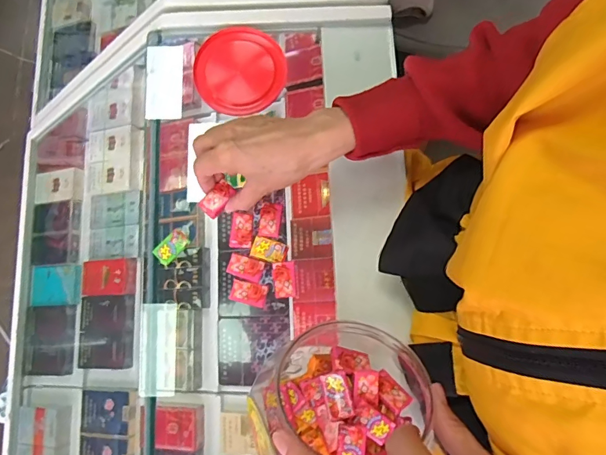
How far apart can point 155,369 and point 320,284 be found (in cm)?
27.2

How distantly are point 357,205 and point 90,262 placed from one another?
1.486ft

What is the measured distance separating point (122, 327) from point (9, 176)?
0.93m

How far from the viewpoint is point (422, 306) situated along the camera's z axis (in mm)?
387

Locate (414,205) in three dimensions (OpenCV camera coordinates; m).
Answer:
(0.105, -0.021, 0.409)

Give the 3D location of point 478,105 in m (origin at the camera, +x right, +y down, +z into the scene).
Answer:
(0.142, -0.099, 0.353)

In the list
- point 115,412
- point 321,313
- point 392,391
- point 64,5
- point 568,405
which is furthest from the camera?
point 64,5

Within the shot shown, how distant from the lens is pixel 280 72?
1.538 feet

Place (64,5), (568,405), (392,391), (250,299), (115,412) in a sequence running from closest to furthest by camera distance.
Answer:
(568,405)
(392,391)
(250,299)
(115,412)
(64,5)

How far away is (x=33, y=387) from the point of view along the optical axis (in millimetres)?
652

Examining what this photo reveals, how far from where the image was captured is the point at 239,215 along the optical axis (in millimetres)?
428

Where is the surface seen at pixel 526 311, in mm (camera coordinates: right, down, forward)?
(103, 39, 202)

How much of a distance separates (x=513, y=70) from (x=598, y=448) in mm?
273

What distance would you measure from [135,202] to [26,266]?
22.5 centimetres

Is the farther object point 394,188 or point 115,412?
point 115,412

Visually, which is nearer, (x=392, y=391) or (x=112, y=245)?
(x=392, y=391)

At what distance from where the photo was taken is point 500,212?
0.722 ft

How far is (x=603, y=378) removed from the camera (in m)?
0.18

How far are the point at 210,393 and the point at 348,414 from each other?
312mm

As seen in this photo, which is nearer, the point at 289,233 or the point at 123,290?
the point at 289,233

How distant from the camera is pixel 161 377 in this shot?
1.933 ft

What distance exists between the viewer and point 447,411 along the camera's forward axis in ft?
0.89

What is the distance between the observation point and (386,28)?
485 millimetres
